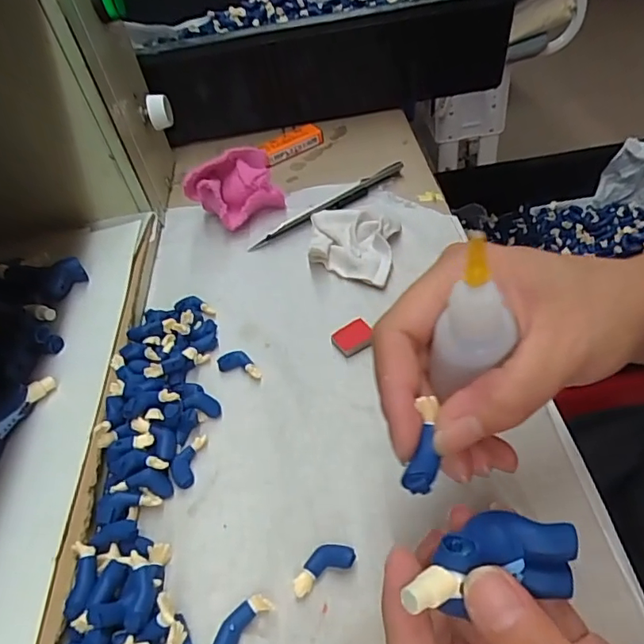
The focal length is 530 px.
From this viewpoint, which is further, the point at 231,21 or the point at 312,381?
the point at 231,21

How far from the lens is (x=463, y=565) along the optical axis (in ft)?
0.489

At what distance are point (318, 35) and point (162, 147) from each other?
0.532 feet

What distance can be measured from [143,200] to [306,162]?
14.4 cm

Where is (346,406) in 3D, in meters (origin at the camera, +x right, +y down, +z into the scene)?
(0.013, 0.045, 0.280)

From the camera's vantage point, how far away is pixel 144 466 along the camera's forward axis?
25.5cm

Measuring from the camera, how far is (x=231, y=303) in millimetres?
344

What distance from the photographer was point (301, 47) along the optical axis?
440 millimetres

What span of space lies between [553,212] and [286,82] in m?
0.422

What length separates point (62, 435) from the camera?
270 mm

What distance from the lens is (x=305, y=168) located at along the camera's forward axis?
0.452m

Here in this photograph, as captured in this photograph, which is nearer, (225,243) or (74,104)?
(74,104)

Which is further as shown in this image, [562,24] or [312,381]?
[562,24]

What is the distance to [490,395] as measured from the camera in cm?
15.6

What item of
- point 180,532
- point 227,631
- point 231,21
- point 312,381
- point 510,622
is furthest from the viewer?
point 231,21

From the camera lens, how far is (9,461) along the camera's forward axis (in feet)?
0.862

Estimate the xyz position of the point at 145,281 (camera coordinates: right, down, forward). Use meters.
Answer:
(-0.121, -0.028, 0.360)

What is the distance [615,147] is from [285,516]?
665 millimetres

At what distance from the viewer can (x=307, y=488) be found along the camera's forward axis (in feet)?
0.822

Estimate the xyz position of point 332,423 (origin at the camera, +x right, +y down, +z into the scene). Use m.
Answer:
(0.006, 0.053, 0.274)

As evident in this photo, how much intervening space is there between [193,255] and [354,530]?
0.769 ft

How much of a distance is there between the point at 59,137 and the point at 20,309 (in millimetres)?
127

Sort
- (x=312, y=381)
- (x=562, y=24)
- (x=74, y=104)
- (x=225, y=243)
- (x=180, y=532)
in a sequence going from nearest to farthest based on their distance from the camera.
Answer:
(x=180, y=532) → (x=312, y=381) → (x=74, y=104) → (x=225, y=243) → (x=562, y=24)
